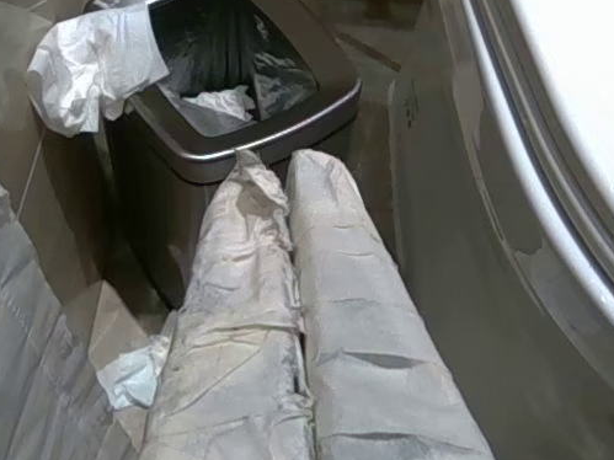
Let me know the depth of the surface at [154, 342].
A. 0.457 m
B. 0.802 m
B. 0.802 m
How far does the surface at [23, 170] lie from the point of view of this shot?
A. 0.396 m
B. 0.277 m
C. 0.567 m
C. 0.567 m
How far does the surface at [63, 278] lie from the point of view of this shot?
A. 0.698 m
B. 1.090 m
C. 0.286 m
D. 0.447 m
A. 0.698 m
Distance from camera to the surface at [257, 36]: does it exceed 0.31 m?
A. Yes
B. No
A. Yes
